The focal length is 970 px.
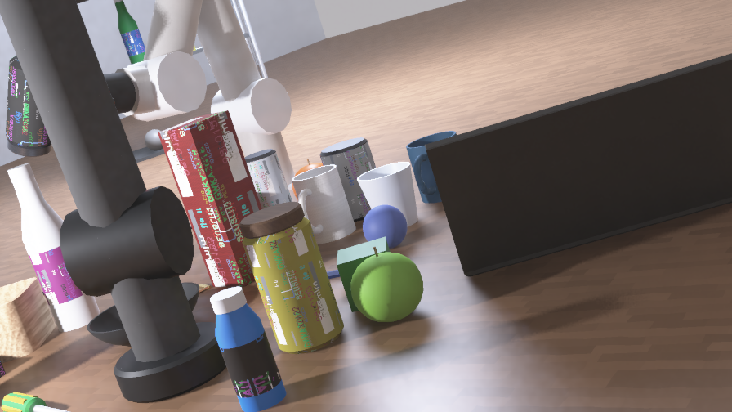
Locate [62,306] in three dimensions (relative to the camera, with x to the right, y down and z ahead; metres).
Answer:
(-0.413, 0.137, 1.318)

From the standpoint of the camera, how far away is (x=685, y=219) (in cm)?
101.0

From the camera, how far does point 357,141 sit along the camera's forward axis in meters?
1.426

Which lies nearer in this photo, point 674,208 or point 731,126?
point 731,126

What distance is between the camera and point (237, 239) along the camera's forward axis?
126.8 cm

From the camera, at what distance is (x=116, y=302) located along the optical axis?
38.47 inches

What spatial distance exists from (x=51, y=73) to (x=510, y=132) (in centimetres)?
43.2

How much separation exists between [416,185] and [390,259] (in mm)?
578

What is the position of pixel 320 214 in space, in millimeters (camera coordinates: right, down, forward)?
(-63, 12, 1352)

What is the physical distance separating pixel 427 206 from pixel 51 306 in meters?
0.539

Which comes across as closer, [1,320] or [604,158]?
[604,158]

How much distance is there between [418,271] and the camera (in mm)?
974

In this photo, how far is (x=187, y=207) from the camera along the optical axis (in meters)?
1.288

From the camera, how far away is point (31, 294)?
1.320 metres

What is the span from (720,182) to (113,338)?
2.280 ft

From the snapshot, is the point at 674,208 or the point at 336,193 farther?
the point at 336,193

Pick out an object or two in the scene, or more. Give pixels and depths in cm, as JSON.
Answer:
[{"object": "box", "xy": [214, 192], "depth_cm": 124.5}, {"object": "bottle", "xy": [49, 254], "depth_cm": 130.1}, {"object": "cup", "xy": [391, 189], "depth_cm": 129.0}, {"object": "ball", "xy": [385, 225], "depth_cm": 120.5}]

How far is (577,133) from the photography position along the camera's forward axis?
911 mm
